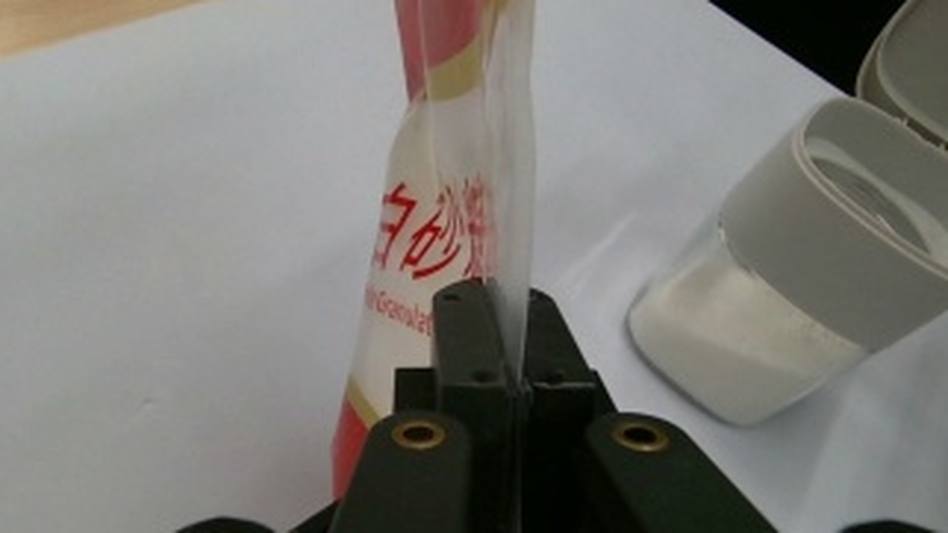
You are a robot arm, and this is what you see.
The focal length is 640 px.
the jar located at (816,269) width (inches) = 2.7
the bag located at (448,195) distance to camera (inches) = 5.6
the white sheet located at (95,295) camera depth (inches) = 8.5
